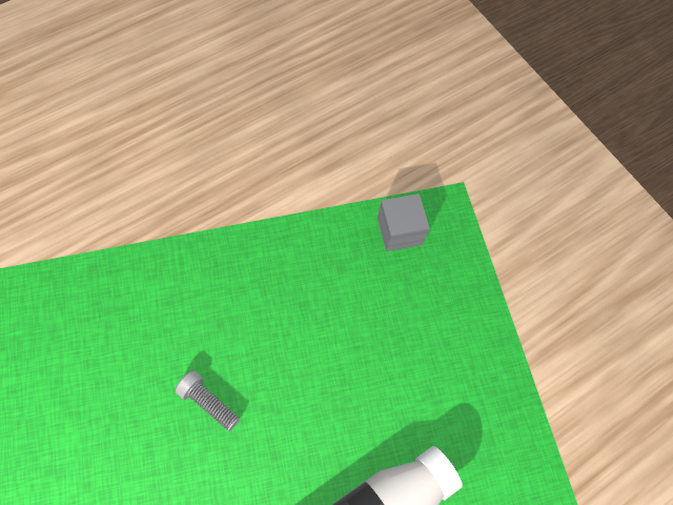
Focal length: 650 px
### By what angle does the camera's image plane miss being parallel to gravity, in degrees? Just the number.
66

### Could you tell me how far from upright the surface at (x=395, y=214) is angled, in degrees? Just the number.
90

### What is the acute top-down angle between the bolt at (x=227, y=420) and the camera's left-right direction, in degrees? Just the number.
39

